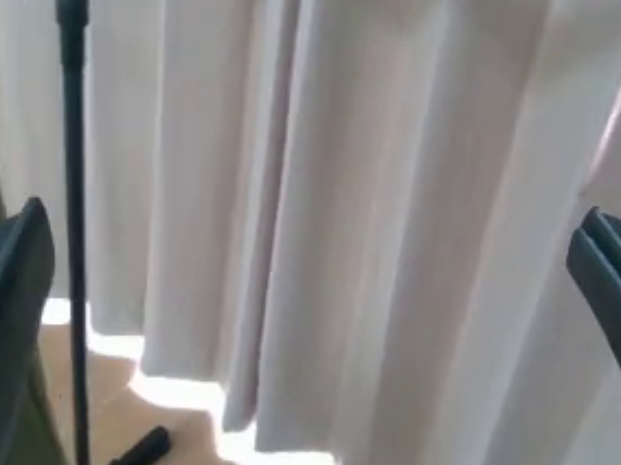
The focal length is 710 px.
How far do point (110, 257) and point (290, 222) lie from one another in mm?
409

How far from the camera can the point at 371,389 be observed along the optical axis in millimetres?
1030

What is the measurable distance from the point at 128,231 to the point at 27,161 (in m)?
0.227

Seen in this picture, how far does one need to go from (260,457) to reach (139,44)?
0.690 metres

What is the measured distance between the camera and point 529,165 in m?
0.779

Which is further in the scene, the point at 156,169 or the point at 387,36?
the point at 156,169

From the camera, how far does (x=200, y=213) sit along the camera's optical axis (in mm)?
1043

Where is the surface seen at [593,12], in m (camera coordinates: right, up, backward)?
(0.259, 0.202, -0.681)

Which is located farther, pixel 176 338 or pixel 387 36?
pixel 176 338

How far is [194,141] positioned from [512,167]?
1.404 feet

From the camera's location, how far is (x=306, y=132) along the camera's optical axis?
34.57 inches

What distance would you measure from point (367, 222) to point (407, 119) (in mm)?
157

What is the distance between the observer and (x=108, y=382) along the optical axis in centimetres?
129.3

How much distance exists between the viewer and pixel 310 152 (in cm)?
89.0

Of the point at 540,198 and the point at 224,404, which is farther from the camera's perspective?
the point at 224,404

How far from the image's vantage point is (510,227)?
0.824 meters

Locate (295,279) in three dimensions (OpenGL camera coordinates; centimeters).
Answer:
(-2.3, -6.7, -100.5)

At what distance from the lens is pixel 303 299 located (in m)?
1.013

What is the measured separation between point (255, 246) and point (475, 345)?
33.4 centimetres

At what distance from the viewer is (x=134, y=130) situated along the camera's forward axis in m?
1.071

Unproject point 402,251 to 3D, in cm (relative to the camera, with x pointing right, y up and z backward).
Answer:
(11.2, -2.4, -89.4)
